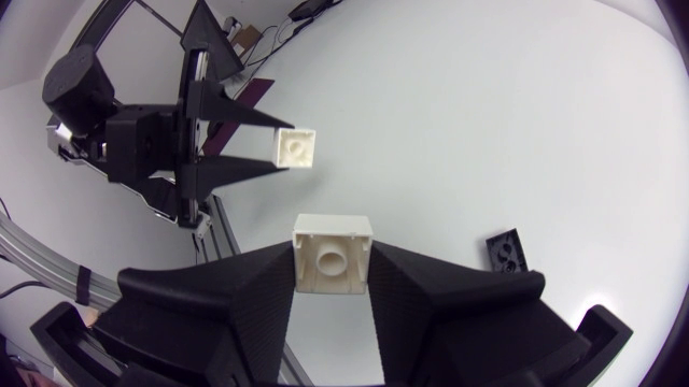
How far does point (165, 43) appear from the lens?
177.8 cm

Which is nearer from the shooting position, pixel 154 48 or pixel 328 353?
pixel 328 353

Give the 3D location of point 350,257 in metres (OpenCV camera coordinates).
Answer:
(0.006, 0.031, 0.096)

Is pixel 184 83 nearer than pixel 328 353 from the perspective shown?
Yes

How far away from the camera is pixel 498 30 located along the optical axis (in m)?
0.297

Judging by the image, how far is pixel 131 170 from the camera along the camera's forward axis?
0.115 meters

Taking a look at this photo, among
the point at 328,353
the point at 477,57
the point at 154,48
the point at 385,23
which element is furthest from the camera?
the point at 154,48

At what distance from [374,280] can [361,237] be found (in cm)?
1.8

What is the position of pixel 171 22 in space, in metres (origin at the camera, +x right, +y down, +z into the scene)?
(-1.687, -1.641, 1.698)

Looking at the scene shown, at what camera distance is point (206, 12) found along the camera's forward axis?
67.6 centimetres

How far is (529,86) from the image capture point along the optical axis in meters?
0.231

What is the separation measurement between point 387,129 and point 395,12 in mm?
415

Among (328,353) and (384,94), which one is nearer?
(328,353)

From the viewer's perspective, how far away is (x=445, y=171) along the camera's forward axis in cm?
26.2

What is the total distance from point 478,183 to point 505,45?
0.256 metres

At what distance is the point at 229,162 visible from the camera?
7.54 inches

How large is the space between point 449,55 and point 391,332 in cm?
41.5

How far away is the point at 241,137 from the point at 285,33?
2.246 feet

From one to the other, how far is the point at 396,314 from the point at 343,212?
0.256 meters

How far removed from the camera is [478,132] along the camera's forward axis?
0.255 meters

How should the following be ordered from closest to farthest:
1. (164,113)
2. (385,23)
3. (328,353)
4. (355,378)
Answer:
1. (164,113)
2. (355,378)
3. (328,353)
4. (385,23)

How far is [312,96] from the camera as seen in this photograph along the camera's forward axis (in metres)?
0.521

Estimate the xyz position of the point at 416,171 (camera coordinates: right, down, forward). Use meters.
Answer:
(0.097, -0.012, 0.285)
